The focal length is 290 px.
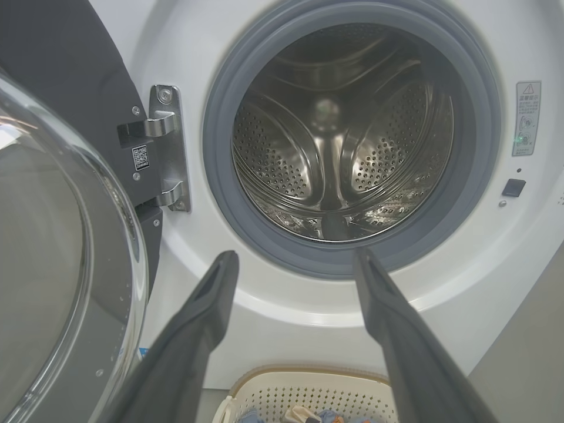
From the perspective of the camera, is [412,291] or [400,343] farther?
[412,291]

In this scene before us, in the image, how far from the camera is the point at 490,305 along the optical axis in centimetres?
39.8

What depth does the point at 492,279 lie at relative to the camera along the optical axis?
0.37 meters

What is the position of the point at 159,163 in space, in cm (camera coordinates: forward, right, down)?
(30.9, -12.6, -5.0)

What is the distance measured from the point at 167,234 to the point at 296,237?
165mm

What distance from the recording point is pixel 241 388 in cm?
42.9

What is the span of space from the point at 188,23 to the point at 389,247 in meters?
0.34

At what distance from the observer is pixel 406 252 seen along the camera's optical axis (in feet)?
1.24

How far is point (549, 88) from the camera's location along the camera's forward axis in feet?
0.85

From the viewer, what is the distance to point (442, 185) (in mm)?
350

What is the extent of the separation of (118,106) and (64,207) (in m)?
0.08

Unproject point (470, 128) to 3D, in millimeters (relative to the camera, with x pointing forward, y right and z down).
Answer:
(293, 200, -88)

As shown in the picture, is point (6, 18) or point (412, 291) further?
point (412, 291)

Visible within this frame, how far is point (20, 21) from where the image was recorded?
0.15 m

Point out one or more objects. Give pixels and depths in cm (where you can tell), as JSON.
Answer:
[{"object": "open door", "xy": [16, 234]}, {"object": "drum", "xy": [333, 147], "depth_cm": 62.6}]

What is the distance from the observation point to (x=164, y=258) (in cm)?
36.8

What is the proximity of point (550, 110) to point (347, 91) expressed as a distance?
34.7 centimetres

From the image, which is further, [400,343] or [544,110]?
[544,110]
